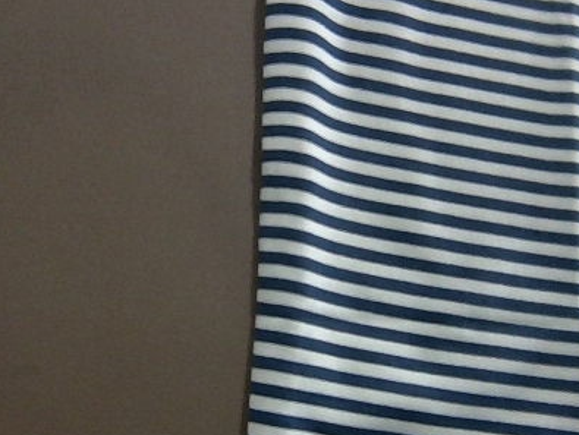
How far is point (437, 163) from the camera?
0.19 metres

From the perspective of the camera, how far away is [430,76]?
19.2 cm

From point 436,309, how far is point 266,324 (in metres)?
0.04

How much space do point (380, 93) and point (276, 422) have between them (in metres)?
0.09

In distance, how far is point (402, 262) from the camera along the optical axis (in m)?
0.18

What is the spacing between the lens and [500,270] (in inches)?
7.22

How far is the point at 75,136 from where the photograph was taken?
6.76 inches

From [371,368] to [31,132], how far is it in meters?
0.10

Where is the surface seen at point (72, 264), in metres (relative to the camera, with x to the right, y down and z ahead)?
(-0.054, 0.012, 0.166)

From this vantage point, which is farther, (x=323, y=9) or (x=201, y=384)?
(x=323, y=9)

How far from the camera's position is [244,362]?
16.9cm

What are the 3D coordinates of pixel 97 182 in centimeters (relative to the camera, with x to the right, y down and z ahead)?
(-4.9, -0.9, 17.1)

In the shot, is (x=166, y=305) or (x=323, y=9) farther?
(x=323, y=9)

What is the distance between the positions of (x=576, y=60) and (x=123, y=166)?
12.9 centimetres

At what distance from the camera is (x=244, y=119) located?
0.18m

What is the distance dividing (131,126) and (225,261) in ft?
0.14

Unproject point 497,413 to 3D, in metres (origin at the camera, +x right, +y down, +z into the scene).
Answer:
(0.053, 0.050, 0.176)

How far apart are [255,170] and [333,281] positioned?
35 millimetres

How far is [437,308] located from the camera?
17.9 centimetres

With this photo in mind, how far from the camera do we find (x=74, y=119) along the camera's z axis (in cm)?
17.3
